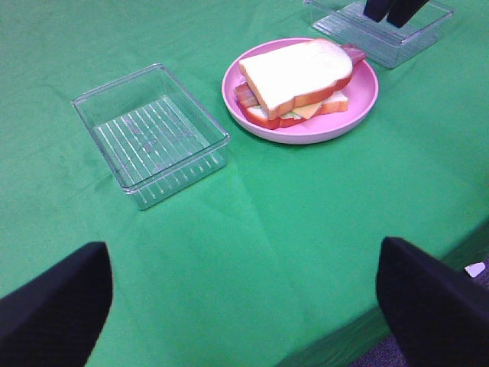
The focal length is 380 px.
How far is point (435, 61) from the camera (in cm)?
57.7
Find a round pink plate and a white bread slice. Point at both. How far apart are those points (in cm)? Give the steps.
Round pink plate: at (323, 128), depth ≈ 49.6 cm
White bread slice: at (291, 76), depth ≈ 49.6 cm
Offset across the image ≈ 7.9 cm
Depth offset = 49.6 - 49.6 = 0.0 cm
Distance = √(offset across the image² + depth offset²) = √(7.9² + 0.0²) = 7.9 cm
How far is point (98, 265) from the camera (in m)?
0.11
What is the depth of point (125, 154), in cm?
49.5
